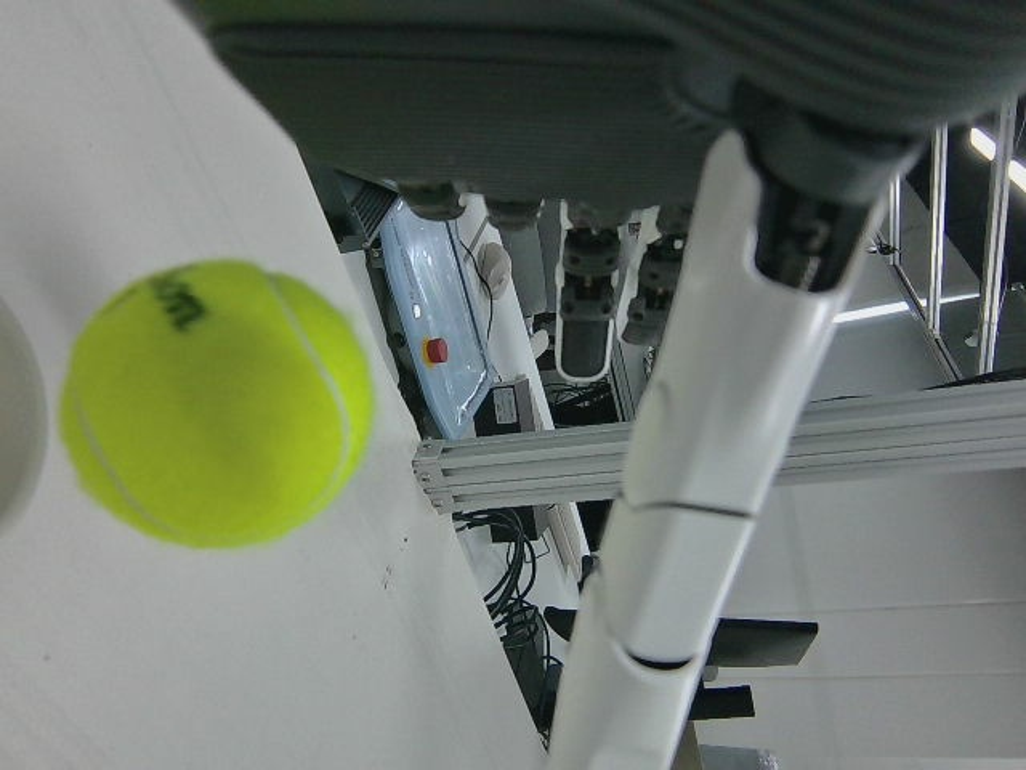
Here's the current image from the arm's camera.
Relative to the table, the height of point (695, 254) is 28.1 cm.
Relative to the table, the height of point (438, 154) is 24.9 cm.
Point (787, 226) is 29.3 cm above the table.
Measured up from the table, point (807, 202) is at 29.5 cm.
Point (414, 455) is 0.0 cm above the table.
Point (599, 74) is 27.3 cm above the table.
